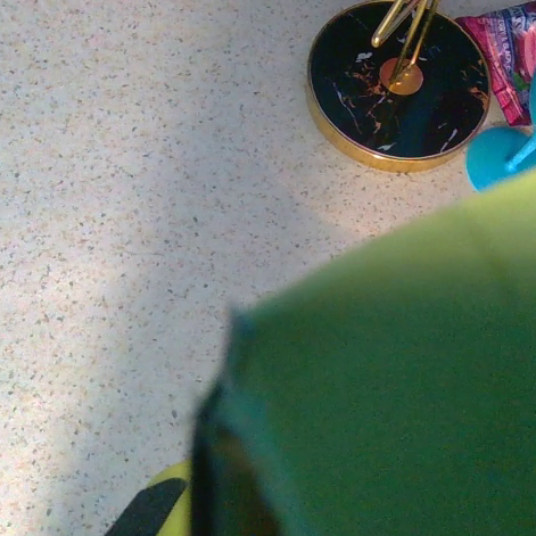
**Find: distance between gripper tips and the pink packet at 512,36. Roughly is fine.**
16in.

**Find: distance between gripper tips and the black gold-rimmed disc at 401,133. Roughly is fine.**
12in.

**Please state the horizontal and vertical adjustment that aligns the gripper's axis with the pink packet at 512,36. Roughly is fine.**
Right 6in, up 3in.

